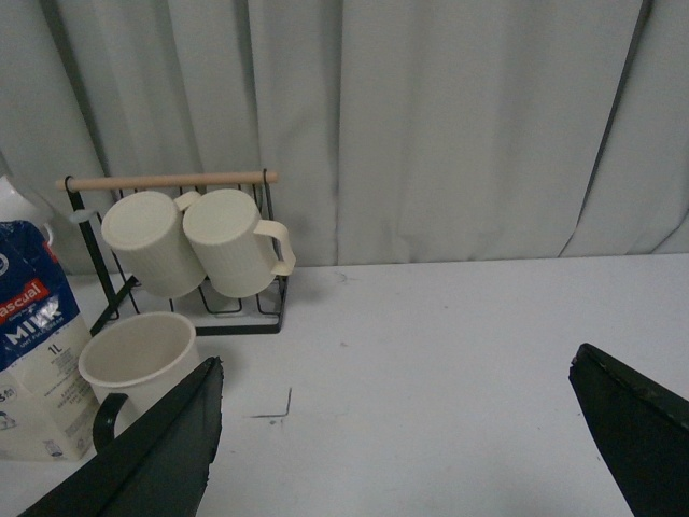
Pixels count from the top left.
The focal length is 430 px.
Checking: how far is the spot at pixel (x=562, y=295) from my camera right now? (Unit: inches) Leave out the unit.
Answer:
22.5
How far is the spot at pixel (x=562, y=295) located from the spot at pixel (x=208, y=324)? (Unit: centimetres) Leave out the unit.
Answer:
46.2
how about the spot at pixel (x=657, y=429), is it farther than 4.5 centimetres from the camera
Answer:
Yep
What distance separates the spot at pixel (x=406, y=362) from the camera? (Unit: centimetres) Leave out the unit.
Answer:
46.9
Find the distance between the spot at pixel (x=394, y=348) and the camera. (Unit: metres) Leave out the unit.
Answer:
0.488
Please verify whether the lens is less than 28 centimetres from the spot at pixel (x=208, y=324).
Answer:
Nope
